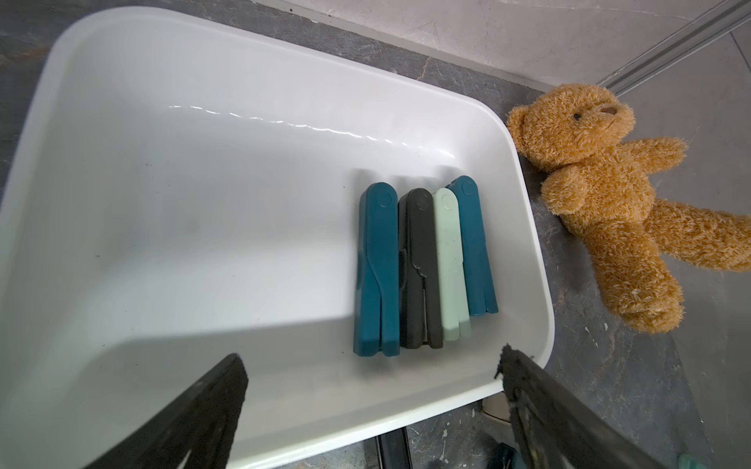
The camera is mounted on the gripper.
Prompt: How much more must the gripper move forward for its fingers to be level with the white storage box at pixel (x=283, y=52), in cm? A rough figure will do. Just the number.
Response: 16

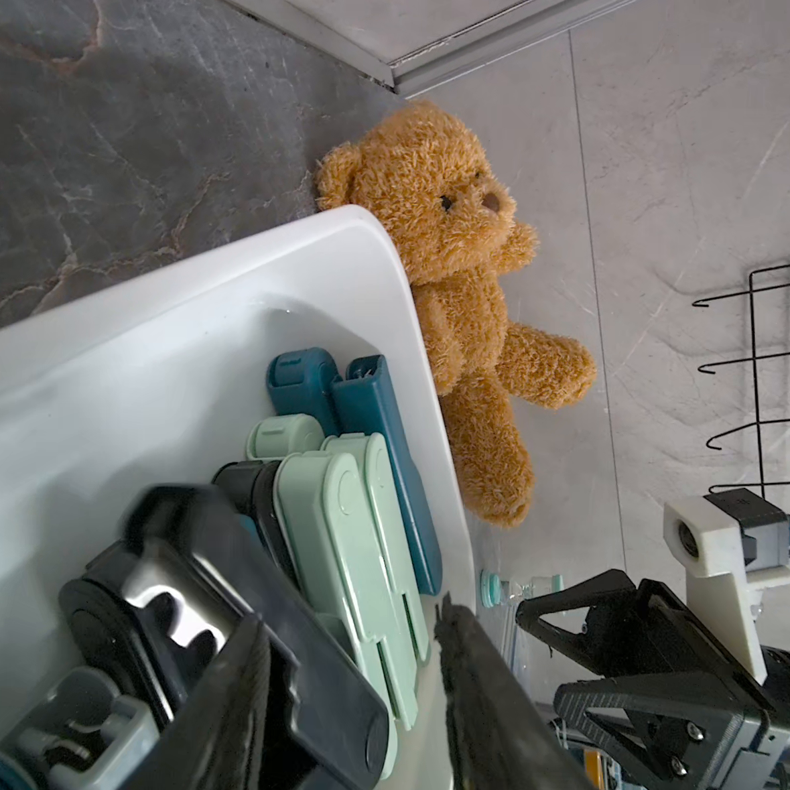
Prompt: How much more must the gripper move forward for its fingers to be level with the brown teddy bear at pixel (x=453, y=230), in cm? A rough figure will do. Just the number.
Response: 25

